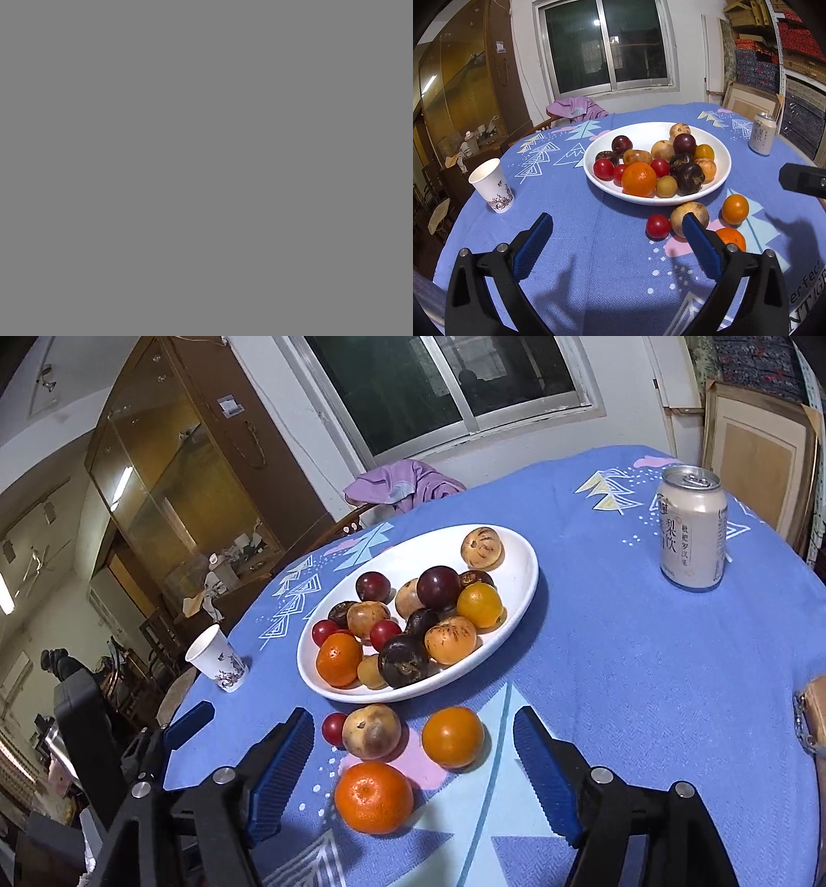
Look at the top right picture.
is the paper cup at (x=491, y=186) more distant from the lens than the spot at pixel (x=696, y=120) No
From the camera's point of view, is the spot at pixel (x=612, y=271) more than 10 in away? No
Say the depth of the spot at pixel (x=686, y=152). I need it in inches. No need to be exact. 9 in from the camera.
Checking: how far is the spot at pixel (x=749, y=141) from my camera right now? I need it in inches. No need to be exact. 11 in from the camera.
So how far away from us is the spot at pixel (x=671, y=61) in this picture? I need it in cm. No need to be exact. The camera is 116 cm from the spot at pixel (x=671, y=61).
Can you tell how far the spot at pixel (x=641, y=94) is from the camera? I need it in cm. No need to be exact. It's 127 cm away.
